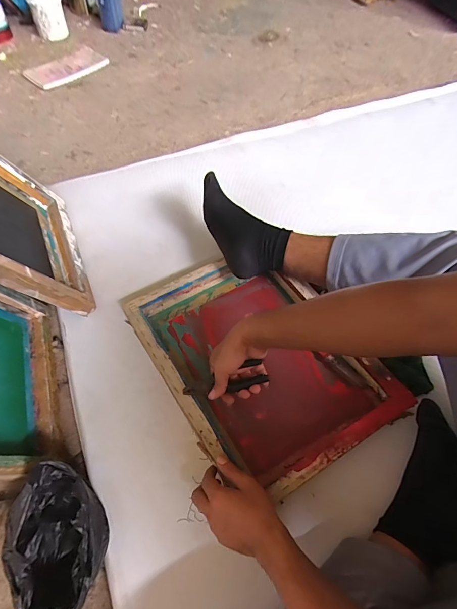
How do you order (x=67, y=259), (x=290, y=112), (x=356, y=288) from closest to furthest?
(x=356, y=288) → (x=67, y=259) → (x=290, y=112)

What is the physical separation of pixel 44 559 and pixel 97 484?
0.128 meters

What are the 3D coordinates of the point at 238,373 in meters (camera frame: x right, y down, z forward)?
(0.017, 0.123, 0.582)

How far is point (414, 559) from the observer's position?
1.402 feet

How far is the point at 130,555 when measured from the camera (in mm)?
461

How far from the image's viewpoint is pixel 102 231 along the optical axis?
2.644 feet

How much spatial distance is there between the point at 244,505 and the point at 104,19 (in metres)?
1.623

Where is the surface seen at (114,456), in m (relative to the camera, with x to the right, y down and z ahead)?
(-0.193, 0.258, 0.538)

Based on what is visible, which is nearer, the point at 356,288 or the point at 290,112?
the point at 356,288

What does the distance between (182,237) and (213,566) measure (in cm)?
67.3

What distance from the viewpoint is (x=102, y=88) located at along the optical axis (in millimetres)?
1178

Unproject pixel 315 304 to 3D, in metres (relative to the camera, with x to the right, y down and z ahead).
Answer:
(0.113, 0.003, 0.454)

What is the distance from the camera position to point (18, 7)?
1300mm

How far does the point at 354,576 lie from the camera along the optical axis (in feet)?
1.357

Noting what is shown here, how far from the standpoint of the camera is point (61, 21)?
1265mm

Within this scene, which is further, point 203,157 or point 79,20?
point 79,20

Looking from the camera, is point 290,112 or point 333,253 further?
point 290,112

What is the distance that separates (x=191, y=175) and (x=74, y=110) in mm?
487

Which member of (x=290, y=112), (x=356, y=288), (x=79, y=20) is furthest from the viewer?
(x=79, y=20)

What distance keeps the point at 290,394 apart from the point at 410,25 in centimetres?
144.6

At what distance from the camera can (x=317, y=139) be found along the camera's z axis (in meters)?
1.073

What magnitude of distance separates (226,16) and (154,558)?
1.706 m

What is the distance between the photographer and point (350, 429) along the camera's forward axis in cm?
54.9
